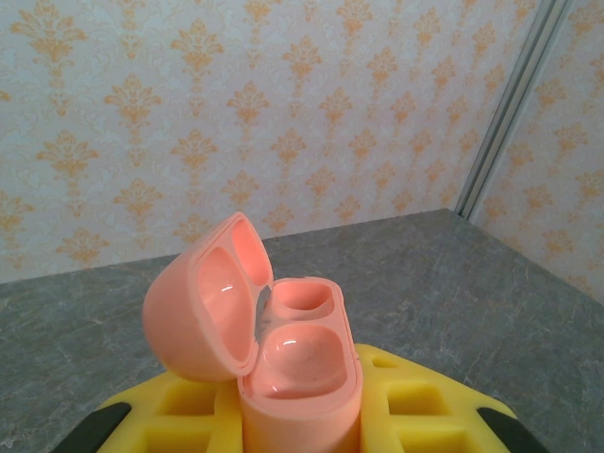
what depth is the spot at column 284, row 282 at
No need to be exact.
0.10m.
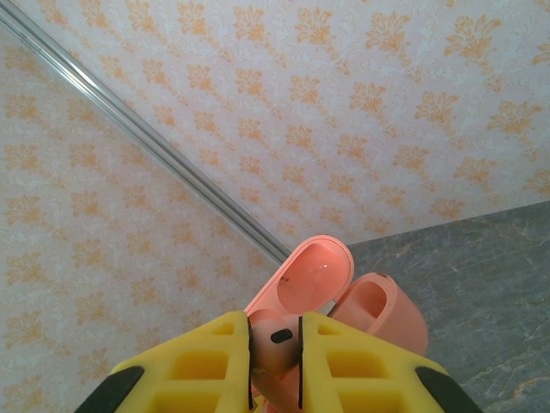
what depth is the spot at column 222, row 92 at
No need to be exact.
0.58m.
